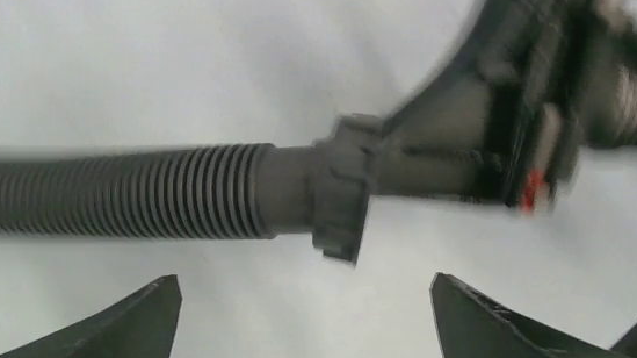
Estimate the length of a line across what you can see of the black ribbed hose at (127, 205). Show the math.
Physical span ≈ 4.1 cm
Endpoints: (127, 155), (127, 237)
Span in the image = 237 - 155 = 82 px
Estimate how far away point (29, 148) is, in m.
0.309
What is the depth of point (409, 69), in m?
0.382
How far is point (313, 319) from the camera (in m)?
0.315
